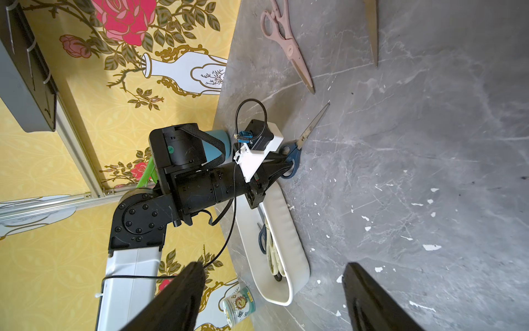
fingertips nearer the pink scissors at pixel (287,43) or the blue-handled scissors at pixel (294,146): The blue-handled scissors.
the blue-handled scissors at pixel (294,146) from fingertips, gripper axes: 4.3 cm to the right, 3.7 cm down, 26.5 cm forward.
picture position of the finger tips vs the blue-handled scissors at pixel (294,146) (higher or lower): Lower.
